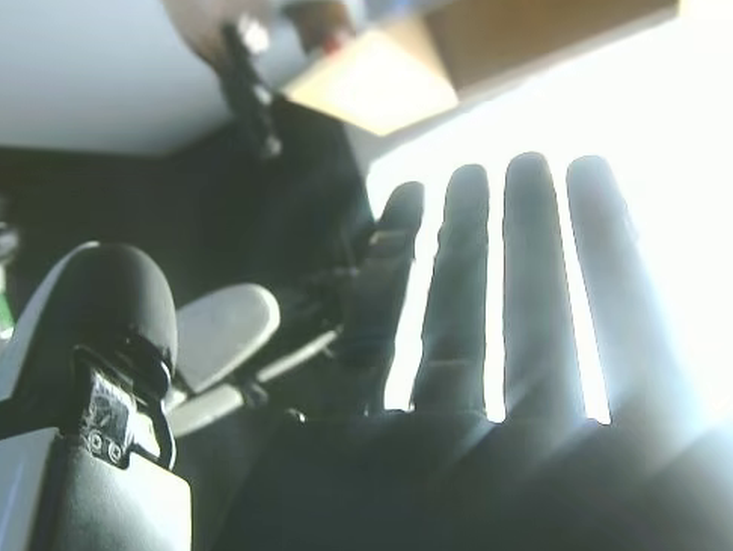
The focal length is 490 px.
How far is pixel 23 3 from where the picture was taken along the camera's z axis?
340mm

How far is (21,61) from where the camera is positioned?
0.403 meters

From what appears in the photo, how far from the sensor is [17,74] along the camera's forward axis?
16.45 inches

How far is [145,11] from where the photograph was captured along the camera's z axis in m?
0.379

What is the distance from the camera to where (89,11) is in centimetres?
36.5
